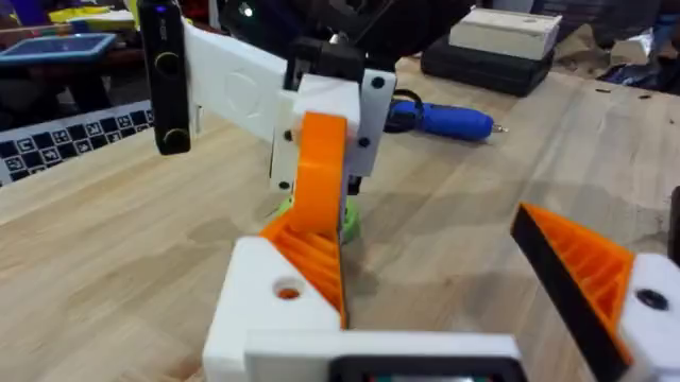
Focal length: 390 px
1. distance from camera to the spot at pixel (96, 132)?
approx. 1.320 m
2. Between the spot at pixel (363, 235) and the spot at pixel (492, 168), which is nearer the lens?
the spot at pixel (363, 235)
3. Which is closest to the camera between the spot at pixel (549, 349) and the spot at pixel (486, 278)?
the spot at pixel (549, 349)
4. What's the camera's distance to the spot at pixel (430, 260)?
approx. 0.399 m
